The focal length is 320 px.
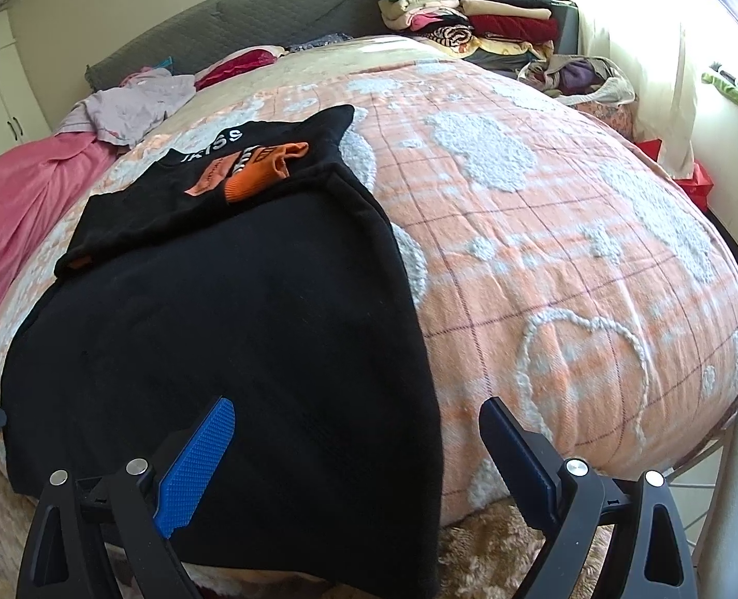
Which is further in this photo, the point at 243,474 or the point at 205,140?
the point at 205,140

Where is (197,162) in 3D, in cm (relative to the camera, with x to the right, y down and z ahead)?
(-21.4, -17.6, 33.2)

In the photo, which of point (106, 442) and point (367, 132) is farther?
point (367, 132)

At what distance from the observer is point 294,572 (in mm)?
105

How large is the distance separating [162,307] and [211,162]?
0.697ft

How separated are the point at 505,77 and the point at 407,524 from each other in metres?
0.693

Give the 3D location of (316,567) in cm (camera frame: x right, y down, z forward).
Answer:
(-2.2, 11.7, 10.1)

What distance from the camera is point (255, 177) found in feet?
0.738

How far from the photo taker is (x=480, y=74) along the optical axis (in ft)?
1.585

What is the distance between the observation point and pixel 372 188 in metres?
0.223

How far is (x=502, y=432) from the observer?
89 mm

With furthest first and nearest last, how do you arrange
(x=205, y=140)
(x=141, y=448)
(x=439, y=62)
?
(x=439, y=62) > (x=205, y=140) > (x=141, y=448)

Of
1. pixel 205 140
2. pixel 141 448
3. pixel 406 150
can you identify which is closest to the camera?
pixel 141 448

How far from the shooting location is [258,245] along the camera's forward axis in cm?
19.6

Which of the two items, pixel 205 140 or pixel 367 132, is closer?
pixel 367 132

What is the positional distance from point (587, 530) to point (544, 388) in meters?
0.095

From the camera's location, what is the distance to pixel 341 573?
0.328 feet

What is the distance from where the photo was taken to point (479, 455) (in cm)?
12.2

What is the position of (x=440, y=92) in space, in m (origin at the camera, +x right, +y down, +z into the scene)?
(0.110, -0.311, 0.395)

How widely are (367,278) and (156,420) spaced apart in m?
0.141

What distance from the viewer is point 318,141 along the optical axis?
0.262 meters

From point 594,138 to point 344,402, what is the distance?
0.370 meters

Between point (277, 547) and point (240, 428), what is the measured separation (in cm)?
6.0
